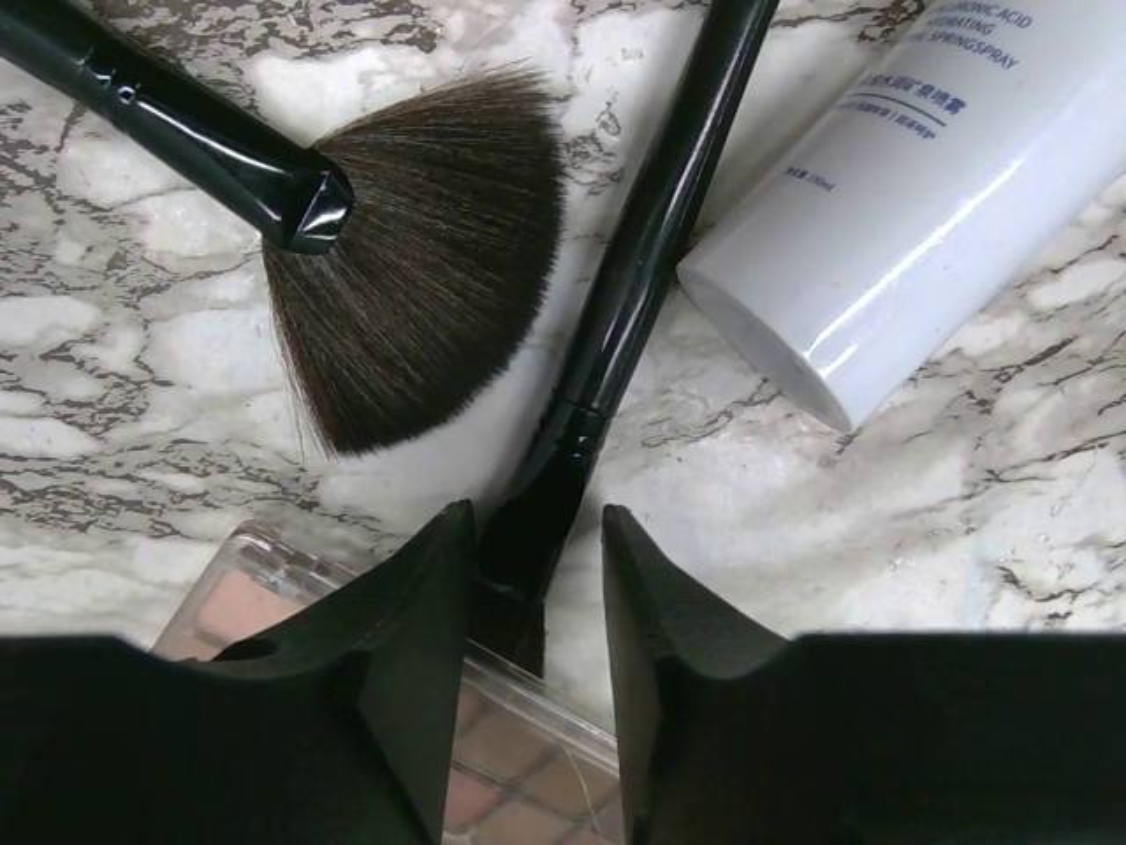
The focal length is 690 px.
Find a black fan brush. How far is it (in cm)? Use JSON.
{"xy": [424, 247], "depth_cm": 13.0}
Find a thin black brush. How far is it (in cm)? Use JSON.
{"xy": [637, 264], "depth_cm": 12.9}
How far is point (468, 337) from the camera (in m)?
0.138
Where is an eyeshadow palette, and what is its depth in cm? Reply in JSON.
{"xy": [512, 759], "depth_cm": 16.7}
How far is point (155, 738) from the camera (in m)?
0.040
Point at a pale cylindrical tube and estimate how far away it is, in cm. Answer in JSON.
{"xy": [933, 196], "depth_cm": 10.4}
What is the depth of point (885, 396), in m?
0.117
